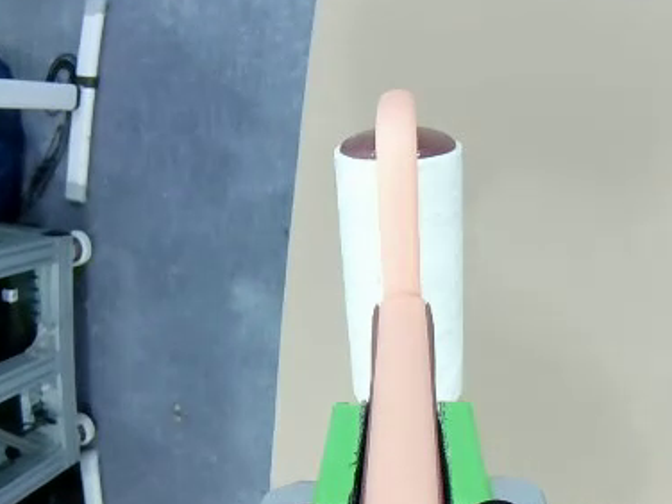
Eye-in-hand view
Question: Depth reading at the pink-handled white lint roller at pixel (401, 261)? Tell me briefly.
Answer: About 180 mm.

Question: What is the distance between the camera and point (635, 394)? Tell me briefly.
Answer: About 396 mm.

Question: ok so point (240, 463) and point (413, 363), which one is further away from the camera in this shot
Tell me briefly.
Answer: Point (240, 463), by depth.

